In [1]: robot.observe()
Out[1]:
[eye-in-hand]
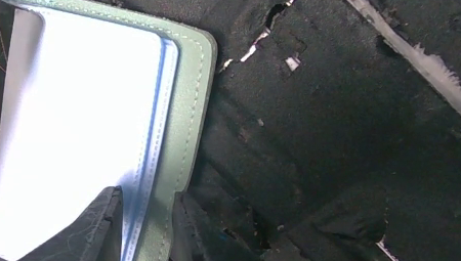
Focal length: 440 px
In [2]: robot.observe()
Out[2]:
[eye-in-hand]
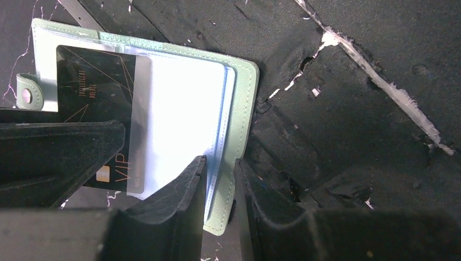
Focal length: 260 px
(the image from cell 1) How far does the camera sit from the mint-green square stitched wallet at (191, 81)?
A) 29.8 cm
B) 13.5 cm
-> B) 13.5 cm
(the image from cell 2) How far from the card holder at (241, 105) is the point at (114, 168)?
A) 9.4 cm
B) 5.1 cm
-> A) 9.4 cm
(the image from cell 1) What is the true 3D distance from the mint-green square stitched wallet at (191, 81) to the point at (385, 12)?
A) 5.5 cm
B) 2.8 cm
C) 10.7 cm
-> A) 5.5 cm
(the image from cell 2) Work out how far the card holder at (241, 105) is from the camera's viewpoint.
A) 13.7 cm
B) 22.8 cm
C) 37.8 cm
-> A) 13.7 cm
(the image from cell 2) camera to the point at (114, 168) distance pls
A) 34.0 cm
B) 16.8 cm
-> B) 16.8 cm
